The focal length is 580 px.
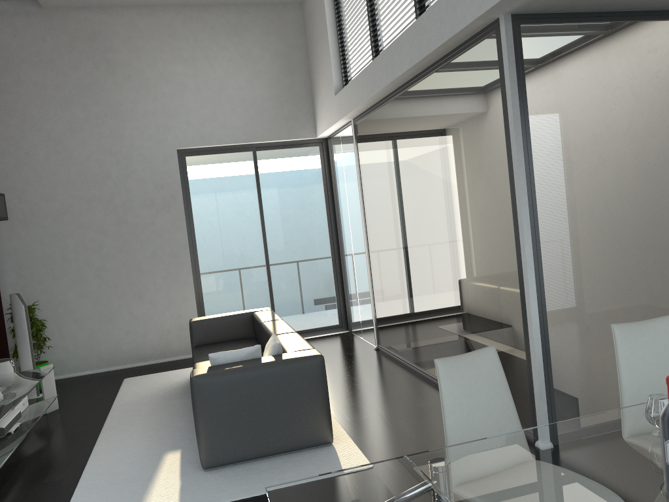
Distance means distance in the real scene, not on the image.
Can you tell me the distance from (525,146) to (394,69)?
173 cm

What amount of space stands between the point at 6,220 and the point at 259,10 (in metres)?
4.12

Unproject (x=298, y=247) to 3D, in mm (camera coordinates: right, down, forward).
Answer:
(-499, -49, 7976)

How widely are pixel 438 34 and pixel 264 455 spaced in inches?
123

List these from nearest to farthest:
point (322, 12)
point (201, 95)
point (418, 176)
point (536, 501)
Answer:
point (536, 501), point (418, 176), point (322, 12), point (201, 95)

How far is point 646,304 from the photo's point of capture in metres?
3.82

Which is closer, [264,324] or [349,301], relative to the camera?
[264,324]

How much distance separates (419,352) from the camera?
5.56m

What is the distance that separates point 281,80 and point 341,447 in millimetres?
5247

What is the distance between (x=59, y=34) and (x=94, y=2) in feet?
1.89

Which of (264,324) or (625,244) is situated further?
(264,324)

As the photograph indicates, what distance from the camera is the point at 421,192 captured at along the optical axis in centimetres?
504

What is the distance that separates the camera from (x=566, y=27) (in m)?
3.61

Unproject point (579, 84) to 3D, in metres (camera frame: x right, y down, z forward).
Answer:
(1.54, -1.05, 3.64)

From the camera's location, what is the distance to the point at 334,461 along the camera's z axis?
150 inches

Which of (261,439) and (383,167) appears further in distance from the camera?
(383,167)

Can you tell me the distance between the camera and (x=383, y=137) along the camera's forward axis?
5796 mm

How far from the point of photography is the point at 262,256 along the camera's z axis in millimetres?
7834

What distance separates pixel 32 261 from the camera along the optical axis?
7.05 m

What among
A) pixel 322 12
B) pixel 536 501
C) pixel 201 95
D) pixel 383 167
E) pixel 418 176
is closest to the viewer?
pixel 536 501

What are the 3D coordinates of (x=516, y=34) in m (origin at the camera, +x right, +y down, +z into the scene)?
(1.11, -1.31, 3.52)

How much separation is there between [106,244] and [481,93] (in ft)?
17.1

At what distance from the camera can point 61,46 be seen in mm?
7062
